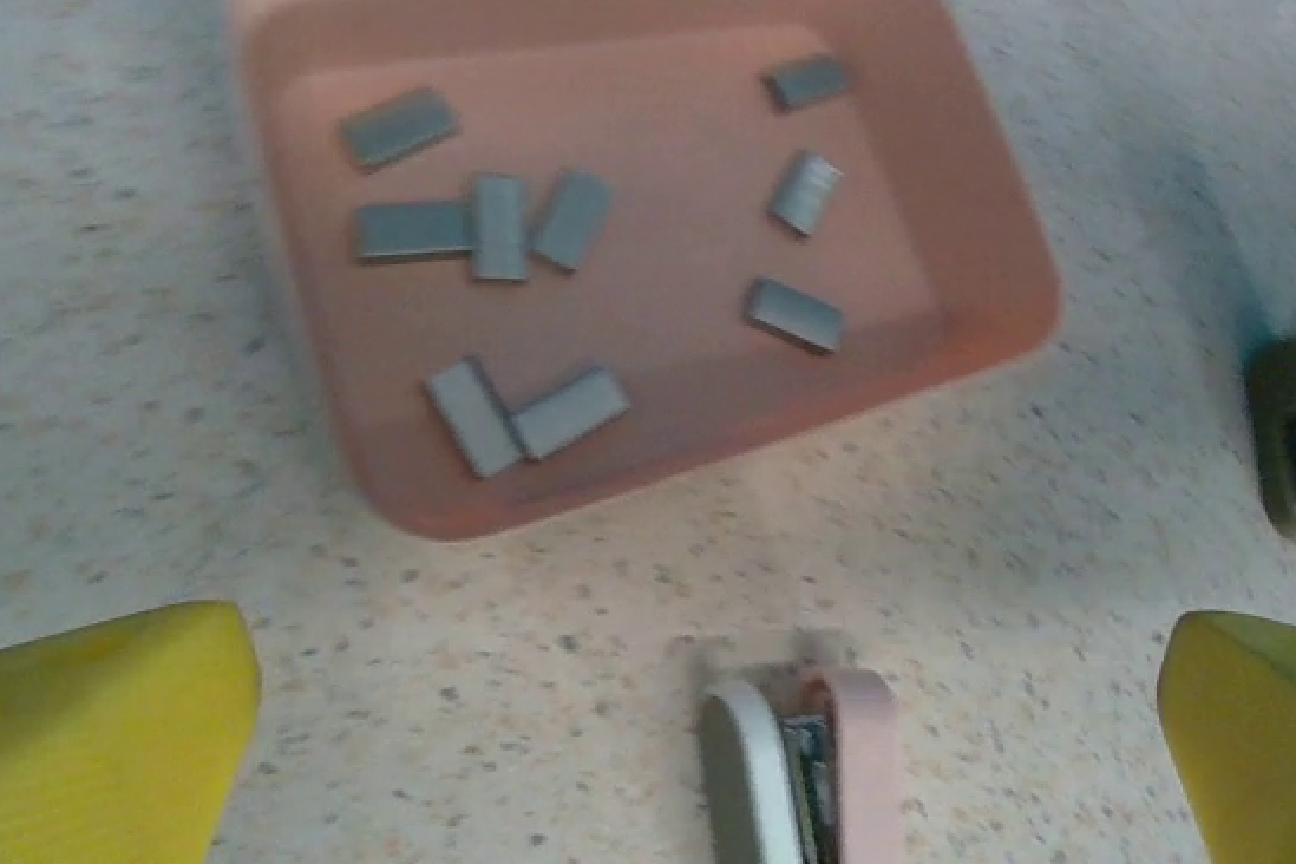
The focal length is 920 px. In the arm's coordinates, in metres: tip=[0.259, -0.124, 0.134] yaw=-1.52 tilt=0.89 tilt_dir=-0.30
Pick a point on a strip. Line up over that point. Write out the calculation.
Strip: pixel (794, 315)
Where the gripper would land: (481, 652)
Error right in the image ≈ 0.074 m
Error up in the image ≈ 0.086 m
Image right, in the arm's axes = (cos(yaw), sin(yaw)) = (cos(-1.52), sin(-1.52)) = (0.051, -0.999)
Image up, in the arm's axes = (-sin(yaw), cos(yaw)) = (0.999, 0.051)
Move = error right × image right + error up × image up = 0.074 × (0.051, -0.999) + 0.086 × (0.999, 0.051) = (0.090, -0.070) m
New position = tip + move = (0.259, -0.124) + (0.090, -0.070) = (0.349, -0.194) m
Length of the move = √(0.090² + (-0.070)²) = 0.114 m
Already lined up (within 0.02 m)? 0.114 ≥ 0.02, so no
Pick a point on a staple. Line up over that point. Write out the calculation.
Staple: pixel (411, 121)
Where the gripper would land: (481, 652)
Error right in the image ≈ -0.029 m
Error up in the image ≈ 0.123 m
Image right, in the arm's axes = (cos(yaw), sin(yaw)) = (cos(-1.52), sin(-1.52)) = (0.051, -0.999)
Image up, in the arm's axes = (-sin(yaw), cos(yaw)) = (0.999, 0.051)
Move = error right × image right + error up × image up = -0.029 × (0.051, -0.999) + 0.123 × (0.999, 0.051) = (0.121, 0.035) m
New position = tip + move = (0.259, -0.124) + (0.121, 0.035) = (0.380, -0.089) m
Length of the move = √(0.121² + 0.035²) = 0.126 m
Already lined up (within 0.02 m)? 0.126 ≥ 0.02, so no
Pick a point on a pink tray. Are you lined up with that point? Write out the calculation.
Pink tray: pixel (605, 48)
Where the gripper would land: (481, 652)
Error right in the image ≈ 0.019 m
Error up in the image ≈ 0.159 m
Image right, in the arm's axes = (cos(yaw), sin(yaw)) = (cos(-1.52), sin(-1.52)) = (0.051, -0.999)
Image up, in the arm's axes = (-sin(yaw), cos(yaw)) = (0.999, 0.051)
Move = error right × image right + error up × image up = 0.019 × (0.051, -0.999) + 0.159 × (0.999, 0.051) = (0.160, -0.011) m
New position = tip + move = (0.259, -0.124) + (0.160, -0.011) = (0.419, -0.135) m
Length of the move = √(0.160² + (-0.011)²) = 0.160 m
Lined up (within 0.02 m)? 0.160 ≥ 0.02, so no
